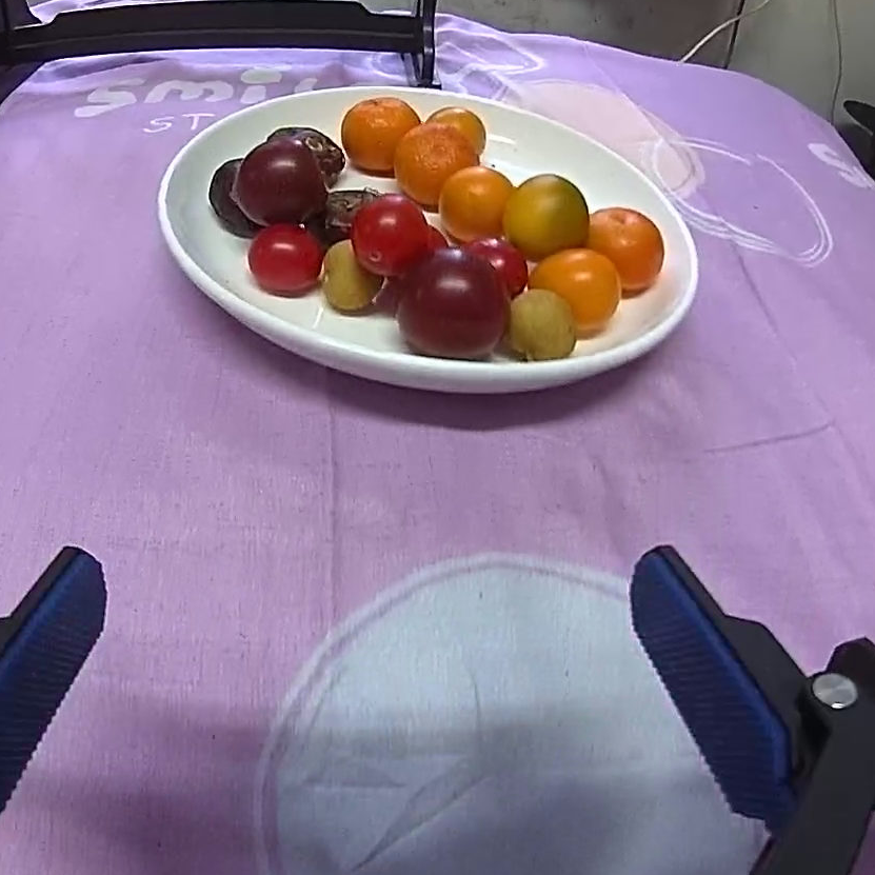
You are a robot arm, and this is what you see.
[request] If the robot must leave behind whichever item appears nearer the top of the photo, which of the orange fruit seen at 378,121 or the red tomato seen at 284,259 does it take?
[reply] the red tomato
[request] Between the red tomato seen at 284,259 and the image centre, which has the smaller pixel x-coordinate, the object or the centre?
[reply] the object
[request] If the image is revealed gradually from the bottom up, which of the orange fruit seen at 378,121 or the red tomato seen at 284,259 appears first?
[reply] the red tomato
